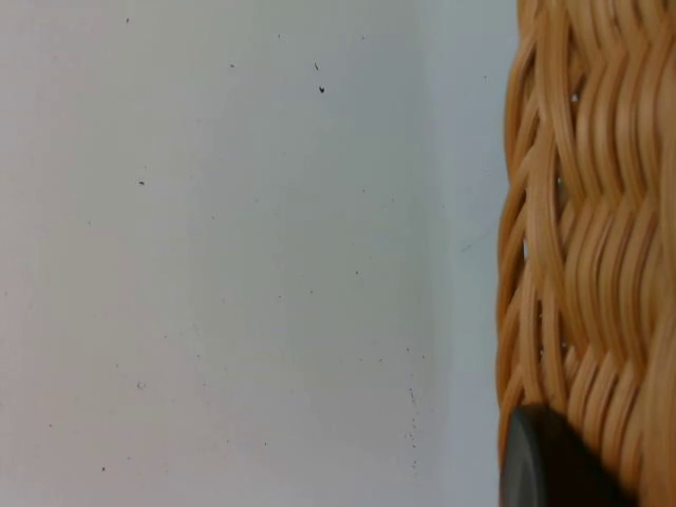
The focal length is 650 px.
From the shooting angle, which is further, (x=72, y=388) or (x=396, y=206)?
(x=396, y=206)

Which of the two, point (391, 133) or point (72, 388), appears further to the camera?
point (391, 133)

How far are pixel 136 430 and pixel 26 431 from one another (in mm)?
41

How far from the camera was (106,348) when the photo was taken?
0.862 feet

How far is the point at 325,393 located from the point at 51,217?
0.142 meters

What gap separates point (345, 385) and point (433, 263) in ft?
0.263

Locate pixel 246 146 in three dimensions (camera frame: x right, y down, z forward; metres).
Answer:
(-0.043, -0.053, 0.292)

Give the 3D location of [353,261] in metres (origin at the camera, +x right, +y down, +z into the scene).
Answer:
(0.006, -0.002, 0.316)

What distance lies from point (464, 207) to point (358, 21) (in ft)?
0.362

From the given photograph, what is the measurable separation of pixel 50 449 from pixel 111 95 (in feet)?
0.466

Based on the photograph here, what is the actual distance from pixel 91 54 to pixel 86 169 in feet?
0.153

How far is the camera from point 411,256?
33.4cm

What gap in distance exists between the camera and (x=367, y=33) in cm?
32.4

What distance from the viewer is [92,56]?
0.862 feet

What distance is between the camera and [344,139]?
31.5 cm

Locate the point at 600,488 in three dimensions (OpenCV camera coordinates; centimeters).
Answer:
(3.3, 2.9, 8.4)

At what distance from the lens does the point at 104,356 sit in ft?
0.861

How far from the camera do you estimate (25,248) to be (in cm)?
25.0

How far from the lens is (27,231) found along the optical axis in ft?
0.821

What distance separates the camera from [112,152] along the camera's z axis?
266 mm
